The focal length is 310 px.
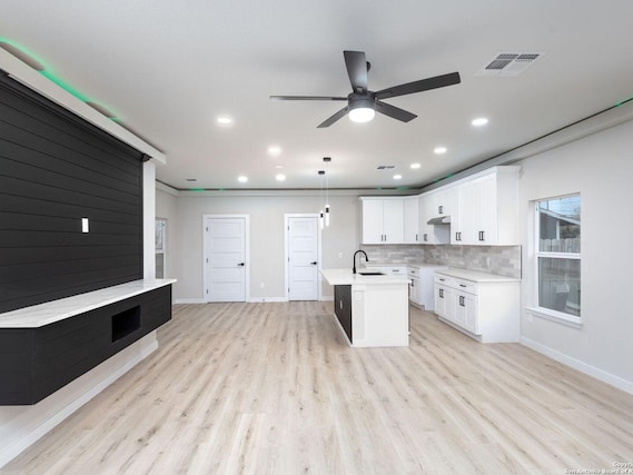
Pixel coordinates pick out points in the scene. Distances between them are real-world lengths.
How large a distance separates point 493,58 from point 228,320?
17.4 feet

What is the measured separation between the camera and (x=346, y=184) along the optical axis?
6.79 metres

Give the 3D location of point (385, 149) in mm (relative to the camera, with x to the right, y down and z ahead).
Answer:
(941, -1209, 4295)

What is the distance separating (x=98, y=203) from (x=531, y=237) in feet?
17.5

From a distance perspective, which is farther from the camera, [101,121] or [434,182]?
[434,182]

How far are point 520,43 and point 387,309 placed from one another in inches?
128

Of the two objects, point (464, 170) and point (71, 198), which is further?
point (464, 170)

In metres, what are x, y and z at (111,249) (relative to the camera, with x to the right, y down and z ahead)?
(-2.20, 0.13, 3.22)

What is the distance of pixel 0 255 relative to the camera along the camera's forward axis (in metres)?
1.94

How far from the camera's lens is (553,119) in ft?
11.0

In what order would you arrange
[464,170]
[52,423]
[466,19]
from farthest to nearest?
[464,170], [52,423], [466,19]

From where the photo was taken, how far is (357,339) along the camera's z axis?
14.1ft

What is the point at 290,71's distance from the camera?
7.41 ft

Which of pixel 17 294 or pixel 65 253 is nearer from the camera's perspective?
pixel 17 294

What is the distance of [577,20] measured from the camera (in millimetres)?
1834

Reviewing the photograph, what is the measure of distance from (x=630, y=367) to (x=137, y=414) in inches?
179

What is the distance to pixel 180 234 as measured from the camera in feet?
23.6

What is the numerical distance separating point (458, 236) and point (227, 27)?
4947mm

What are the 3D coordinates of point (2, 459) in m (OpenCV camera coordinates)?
(-2.06, 1.46, 1.94)

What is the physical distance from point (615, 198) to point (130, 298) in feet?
16.1

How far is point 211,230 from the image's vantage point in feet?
23.8

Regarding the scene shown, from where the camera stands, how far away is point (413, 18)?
1763mm

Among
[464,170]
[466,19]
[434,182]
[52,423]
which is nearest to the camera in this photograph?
[466,19]
